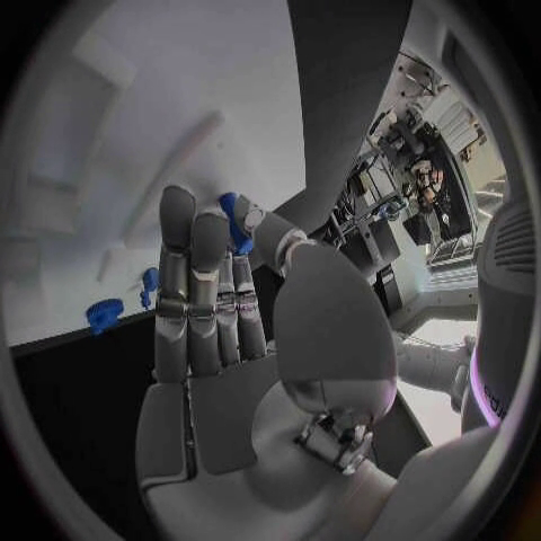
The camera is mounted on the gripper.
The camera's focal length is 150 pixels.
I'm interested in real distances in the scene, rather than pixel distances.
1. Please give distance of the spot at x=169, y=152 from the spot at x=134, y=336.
0.825 m
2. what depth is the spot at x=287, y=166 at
0.139 m
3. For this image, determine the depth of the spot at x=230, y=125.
0.072 m
